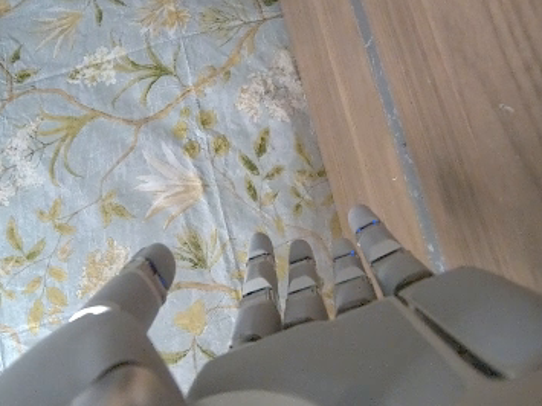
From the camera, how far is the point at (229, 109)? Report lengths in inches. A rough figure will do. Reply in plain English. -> The distance from the camera to the point at (229, 109) is 21 in.
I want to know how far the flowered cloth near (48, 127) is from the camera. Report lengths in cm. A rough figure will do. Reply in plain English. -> Relative to the camera, the flowered cloth near (48, 127) sits at a depth of 53 cm.
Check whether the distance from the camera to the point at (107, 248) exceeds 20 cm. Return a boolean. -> True
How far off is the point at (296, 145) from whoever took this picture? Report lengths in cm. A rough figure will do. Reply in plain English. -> In camera coordinates, the point at (296, 145) has a depth of 54 cm.
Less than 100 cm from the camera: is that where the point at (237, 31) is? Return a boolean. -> True
